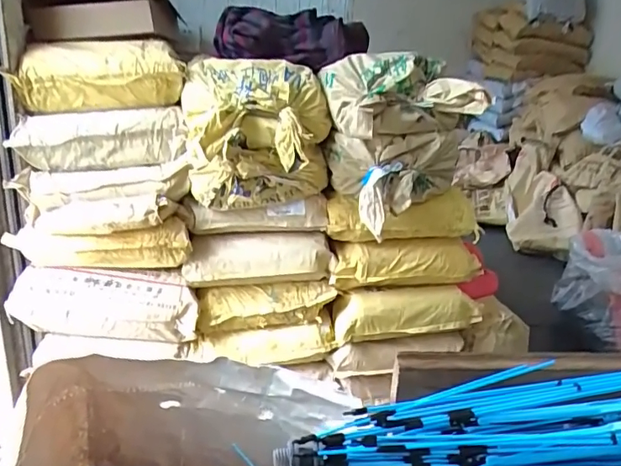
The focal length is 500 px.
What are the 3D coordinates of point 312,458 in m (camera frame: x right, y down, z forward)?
(0.001, 0.165, 0.367)

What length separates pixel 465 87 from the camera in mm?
1189

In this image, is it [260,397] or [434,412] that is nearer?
[434,412]

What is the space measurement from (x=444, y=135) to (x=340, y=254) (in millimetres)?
431

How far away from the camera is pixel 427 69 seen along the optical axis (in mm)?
1269

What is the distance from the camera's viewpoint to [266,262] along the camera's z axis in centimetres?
137.3

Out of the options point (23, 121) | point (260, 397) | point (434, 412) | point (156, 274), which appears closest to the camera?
point (434, 412)

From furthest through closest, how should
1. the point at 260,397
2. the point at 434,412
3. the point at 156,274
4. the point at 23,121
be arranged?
1. the point at 156,274
2. the point at 23,121
3. the point at 260,397
4. the point at 434,412

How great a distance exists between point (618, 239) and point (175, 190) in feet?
6.222

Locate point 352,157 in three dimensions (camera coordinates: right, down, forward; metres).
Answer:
(0.108, -0.193, 1.280)

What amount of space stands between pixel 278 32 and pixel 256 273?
65.1cm

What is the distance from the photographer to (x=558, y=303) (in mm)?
2171

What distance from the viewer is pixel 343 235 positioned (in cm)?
136.3

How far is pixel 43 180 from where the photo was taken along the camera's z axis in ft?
4.030

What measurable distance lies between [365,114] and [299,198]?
27.6cm

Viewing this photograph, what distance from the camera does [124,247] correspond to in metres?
1.264

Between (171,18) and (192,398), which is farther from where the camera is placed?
(171,18)

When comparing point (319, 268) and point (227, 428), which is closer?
point (227, 428)

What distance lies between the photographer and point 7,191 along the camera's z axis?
121.9 centimetres

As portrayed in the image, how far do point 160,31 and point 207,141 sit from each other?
0.478 metres

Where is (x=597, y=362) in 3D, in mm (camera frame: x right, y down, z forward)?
(262, 119, 450)

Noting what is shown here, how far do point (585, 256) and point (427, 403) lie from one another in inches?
76.35

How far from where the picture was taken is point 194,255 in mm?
1310
